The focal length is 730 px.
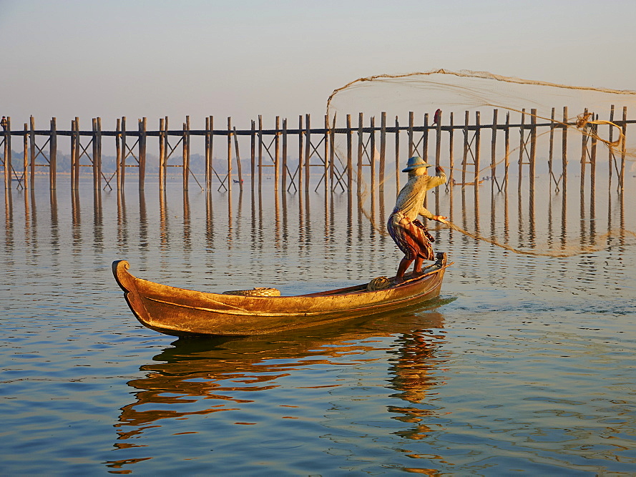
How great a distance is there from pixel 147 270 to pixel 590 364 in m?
9.41

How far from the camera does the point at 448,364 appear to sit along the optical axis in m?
7.90

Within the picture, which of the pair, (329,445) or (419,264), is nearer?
(329,445)

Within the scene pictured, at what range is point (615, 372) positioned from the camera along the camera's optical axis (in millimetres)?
7470

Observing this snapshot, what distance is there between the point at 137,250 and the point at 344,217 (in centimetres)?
1198

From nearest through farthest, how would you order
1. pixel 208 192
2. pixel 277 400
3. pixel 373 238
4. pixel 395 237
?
pixel 277 400
pixel 395 237
pixel 373 238
pixel 208 192

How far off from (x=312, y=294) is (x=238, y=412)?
340 centimetres

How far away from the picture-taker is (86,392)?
688cm

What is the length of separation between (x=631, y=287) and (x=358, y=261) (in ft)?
19.3

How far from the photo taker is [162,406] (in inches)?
258

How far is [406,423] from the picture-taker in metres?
6.10

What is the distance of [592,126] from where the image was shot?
11.8 meters

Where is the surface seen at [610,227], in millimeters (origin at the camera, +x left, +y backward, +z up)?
(-9119, -22677, 334)

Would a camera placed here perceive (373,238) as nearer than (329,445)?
No

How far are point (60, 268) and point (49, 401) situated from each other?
339 inches

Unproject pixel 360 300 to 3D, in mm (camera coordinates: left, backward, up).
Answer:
(-576, -9977, -839)

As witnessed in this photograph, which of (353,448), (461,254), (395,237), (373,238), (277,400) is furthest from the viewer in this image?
(373,238)

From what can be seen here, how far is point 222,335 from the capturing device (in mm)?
8784

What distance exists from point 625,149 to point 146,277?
28.1 ft

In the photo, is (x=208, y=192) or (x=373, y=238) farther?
(x=208, y=192)

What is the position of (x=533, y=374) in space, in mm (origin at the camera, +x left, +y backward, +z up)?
(-2200, -7444, -1389)

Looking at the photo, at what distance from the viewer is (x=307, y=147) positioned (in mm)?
41670

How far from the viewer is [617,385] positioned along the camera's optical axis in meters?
7.03
